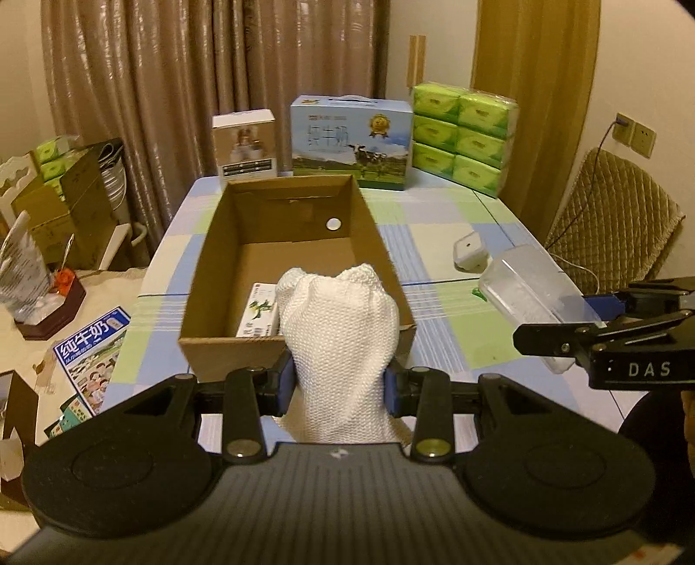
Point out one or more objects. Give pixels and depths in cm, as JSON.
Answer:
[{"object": "white cloth", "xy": [342, 330], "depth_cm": 12.7}]

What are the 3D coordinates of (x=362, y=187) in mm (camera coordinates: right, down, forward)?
(58, -217, 766)

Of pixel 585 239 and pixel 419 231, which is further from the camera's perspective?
pixel 585 239

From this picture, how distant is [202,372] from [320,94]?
149.0cm

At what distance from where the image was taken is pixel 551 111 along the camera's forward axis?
771mm

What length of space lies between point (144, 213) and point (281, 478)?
1.88 m

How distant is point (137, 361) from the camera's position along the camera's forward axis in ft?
1.23

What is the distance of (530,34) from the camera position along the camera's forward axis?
1.979ft

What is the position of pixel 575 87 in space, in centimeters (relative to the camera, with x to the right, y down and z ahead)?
(77.8, -62.0, 71.3)

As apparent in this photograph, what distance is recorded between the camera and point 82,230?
90.6 centimetres

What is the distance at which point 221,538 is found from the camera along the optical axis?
35 mm

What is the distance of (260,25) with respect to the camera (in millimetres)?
1115

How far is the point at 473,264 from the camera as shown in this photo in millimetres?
525

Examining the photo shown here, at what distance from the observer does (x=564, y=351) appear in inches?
5.38

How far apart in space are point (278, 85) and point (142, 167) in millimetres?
810

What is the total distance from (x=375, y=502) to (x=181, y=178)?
181.7 centimetres

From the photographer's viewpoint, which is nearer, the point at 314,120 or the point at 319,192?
the point at 319,192
